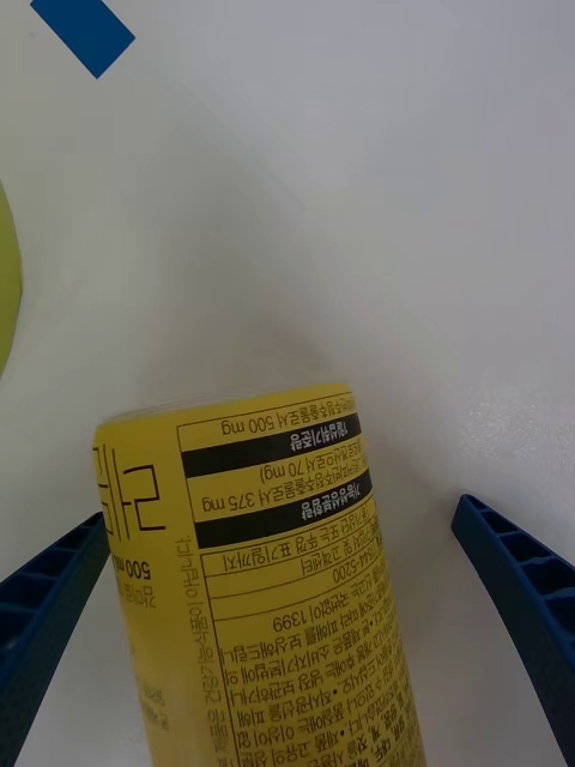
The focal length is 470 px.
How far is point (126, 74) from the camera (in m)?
0.157
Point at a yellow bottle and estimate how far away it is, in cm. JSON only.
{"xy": [256, 575], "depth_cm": 8.6}
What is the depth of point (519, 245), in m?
0.139
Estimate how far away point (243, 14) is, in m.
0.151
